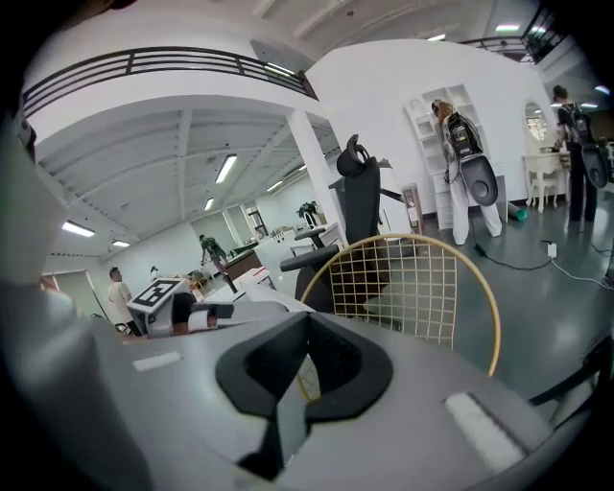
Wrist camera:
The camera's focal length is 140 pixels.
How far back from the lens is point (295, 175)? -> 487.1 cm.
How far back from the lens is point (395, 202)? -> 129.6 cm.
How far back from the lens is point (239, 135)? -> 212.4 cm.
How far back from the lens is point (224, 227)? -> 521.5 cm.
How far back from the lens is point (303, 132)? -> 179.7 cm.
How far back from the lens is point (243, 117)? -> 171.3 cm.
